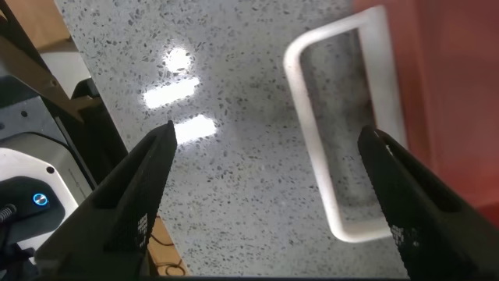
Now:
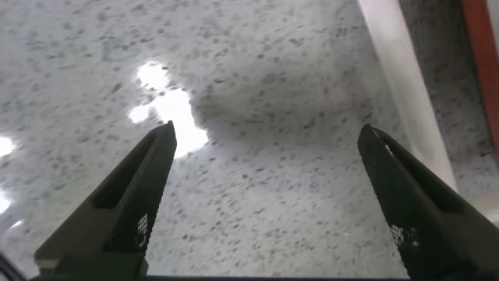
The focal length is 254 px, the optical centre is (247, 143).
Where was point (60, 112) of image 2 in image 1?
[244, 58]
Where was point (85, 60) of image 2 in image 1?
[283, 16]
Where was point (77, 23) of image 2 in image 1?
out of view
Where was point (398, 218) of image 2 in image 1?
on the gripper
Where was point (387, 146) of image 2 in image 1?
on the gripper
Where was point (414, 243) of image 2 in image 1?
on the gripper
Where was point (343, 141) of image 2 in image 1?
[474, 119]
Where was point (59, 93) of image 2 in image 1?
[250, 41]
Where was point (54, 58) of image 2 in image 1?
[257, 10]
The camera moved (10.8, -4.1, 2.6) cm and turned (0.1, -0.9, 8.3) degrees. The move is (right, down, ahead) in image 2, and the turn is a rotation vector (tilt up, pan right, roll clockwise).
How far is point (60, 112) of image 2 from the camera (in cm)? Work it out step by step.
In image 1: (244, 58)
Lens distortion: small
With the camera's turn undone = (244, 58) rotated by (-0.1, 0.9, -8.3) degrees = (236, 60)
Disparity in x = 236 - 60 = 176 px
Pixels from centre = 236 - 247 = -11 px
Depth = (focal length × move right - pixels from centre × move ahead) / disparity = (254 × 10.8 - (-11) × 2.6) / 176 = (2743.2 - (-28.6)) / 176 = 2771.8 / 176 = 15.7 cm
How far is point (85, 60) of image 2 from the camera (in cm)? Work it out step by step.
In image 1: (283, 16)
Lens distortion: small
With the camera's turn undone = (283, 16) rotated by (-0.1, 0.9, -8.3) degrees = (268, 12)
Disparity in x = 268 - 85 = 183 px
Pixels from centre = 268 - 247 = 21 px
Depth = (focal length × move right - pixels from centre × move ahead) / disparity = (254 × 10.8 - 21 × 2.6) / 183 = (2743.2 - 54.6) / 183 = 2688.6 / 183 = 14.7 cm
